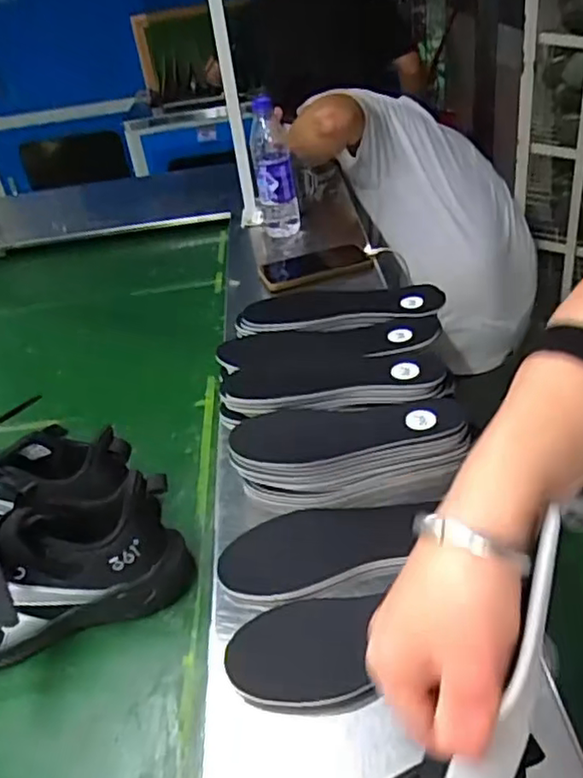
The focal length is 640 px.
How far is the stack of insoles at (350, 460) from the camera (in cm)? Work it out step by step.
Edges: (229, 460), (470, 445)
Actual size ≈ 23.2 cm
Apparent size = √((470 - 229)² + (460 - 445)²) = 241 px
Distance = focal length · actual size / apparent size = 640 · 23.2 / 241 = 61.6 cm
